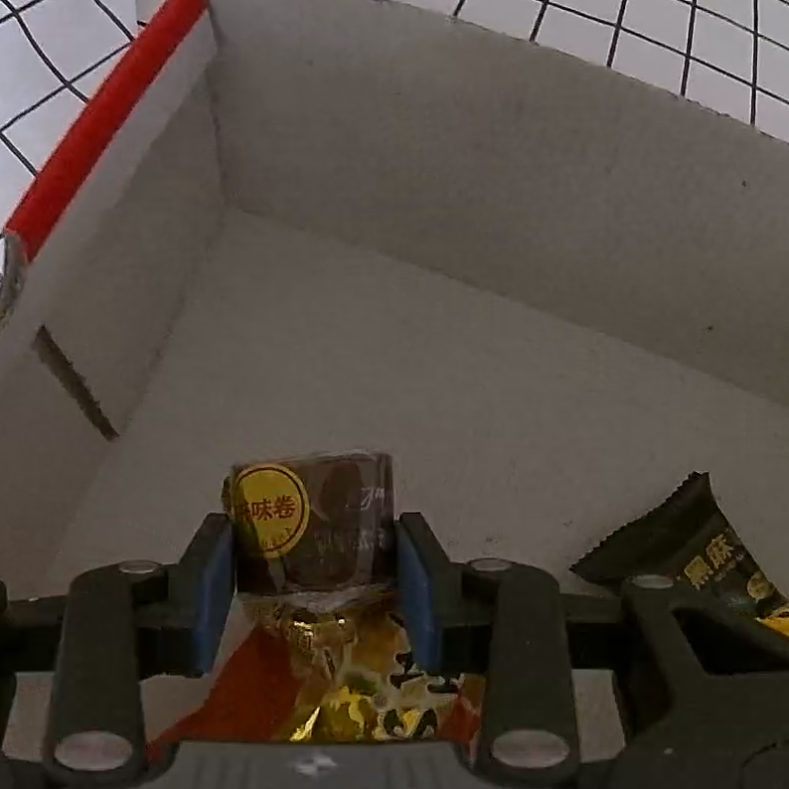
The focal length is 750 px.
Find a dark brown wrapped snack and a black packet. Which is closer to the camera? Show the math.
Dark brown wrapped snack: at (315, 522), depth ≈ 13.2 cm
Black packet: at (684, 556), depth ≈ 19.4 cm
Depths: 13.2 < 19.4
Answer: dark brown wrapped snack
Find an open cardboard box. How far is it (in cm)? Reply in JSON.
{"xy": [619, 247], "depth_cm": 21.6}
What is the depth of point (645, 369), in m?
0.247
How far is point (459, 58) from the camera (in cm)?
18.4
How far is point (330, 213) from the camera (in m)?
0.256
